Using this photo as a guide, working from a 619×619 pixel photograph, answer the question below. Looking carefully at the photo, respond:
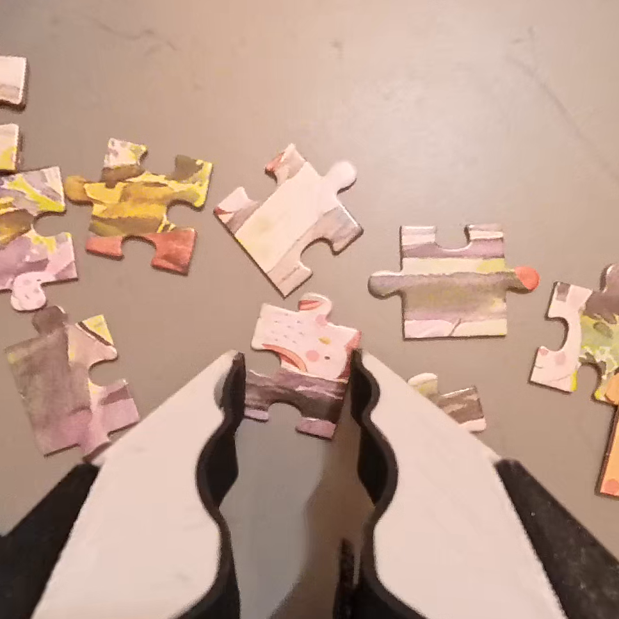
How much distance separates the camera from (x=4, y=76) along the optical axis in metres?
0.169

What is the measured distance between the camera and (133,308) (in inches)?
6.27

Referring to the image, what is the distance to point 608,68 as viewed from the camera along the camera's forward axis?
0.576 ft

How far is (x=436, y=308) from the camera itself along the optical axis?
159 mm

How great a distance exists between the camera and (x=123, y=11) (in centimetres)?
17.6

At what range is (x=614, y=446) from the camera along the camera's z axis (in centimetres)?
15.1

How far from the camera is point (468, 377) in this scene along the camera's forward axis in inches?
6.16

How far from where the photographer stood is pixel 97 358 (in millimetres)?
155
